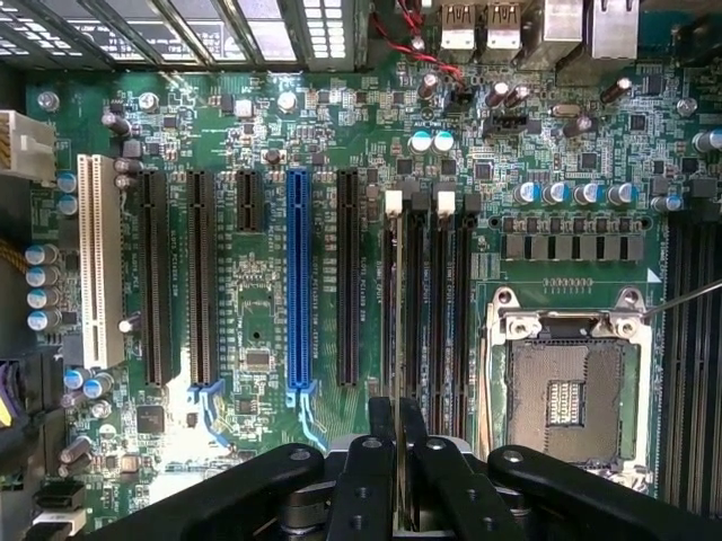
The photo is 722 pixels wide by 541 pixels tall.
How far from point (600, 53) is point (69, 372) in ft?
0.797

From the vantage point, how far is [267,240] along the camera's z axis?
19.0 cm

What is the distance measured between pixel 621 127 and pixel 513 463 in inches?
6.22

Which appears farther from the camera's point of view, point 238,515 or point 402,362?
point 402,362

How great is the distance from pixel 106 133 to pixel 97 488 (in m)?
0.156

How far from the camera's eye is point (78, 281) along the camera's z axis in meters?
0.190

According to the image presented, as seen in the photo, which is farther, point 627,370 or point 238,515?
point 627,370

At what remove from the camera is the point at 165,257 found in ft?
0.614

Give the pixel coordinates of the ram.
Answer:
[397, 316]

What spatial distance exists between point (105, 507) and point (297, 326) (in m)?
0.122

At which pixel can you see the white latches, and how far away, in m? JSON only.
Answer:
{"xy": [393, 203], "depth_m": 0.172}

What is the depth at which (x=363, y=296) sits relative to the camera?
0.629 ft

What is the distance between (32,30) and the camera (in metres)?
0.153

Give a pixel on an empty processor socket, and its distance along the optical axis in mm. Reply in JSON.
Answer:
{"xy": [563, 399], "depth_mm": 194}

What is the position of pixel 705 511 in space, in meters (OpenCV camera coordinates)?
(0.155, 0.106, 0.197)

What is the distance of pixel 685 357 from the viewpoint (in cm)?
19.3

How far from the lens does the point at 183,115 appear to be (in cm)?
18.6

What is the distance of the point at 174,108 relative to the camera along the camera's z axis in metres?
0.186

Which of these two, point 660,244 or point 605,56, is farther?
point 660,244

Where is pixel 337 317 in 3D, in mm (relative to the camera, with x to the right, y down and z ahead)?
(-9, 18, 187)
